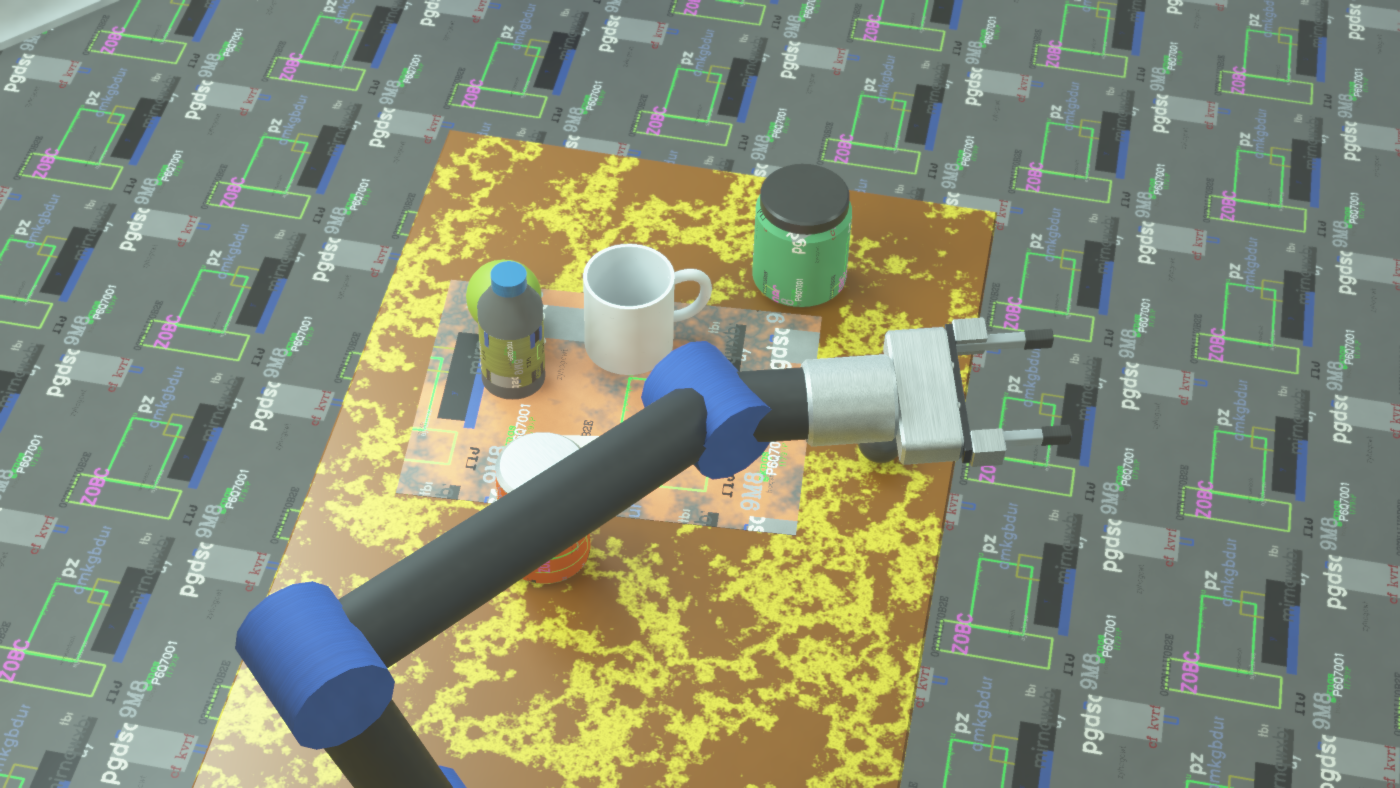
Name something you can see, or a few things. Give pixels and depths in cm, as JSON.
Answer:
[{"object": "bottle", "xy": [511, 334], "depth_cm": 212.6}]

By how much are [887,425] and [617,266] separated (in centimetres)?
45.1

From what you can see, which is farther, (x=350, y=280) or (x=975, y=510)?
(x=350, y=280)

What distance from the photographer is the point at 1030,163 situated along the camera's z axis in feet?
12.110

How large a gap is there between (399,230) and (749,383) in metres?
1.808

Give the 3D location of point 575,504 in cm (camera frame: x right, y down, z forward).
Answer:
(-8.4, 7.4, 170.1)

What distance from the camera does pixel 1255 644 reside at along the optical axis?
3118 millimetres

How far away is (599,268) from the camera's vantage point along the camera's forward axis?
2202 millimetres

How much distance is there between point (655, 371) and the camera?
6.055ft

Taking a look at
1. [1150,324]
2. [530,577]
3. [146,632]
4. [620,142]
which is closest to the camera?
[530,577]

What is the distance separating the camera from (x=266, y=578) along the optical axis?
3.153m

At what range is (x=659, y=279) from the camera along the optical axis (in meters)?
2.212

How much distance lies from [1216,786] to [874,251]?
0.992 meters

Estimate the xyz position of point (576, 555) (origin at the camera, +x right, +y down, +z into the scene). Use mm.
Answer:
(-99, 130, 2040)

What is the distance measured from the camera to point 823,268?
2.231m

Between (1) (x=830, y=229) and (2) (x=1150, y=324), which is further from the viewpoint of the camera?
(2) (x=1150, y=324)

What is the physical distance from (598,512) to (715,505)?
402 millimetres

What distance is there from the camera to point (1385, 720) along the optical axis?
304.6cm
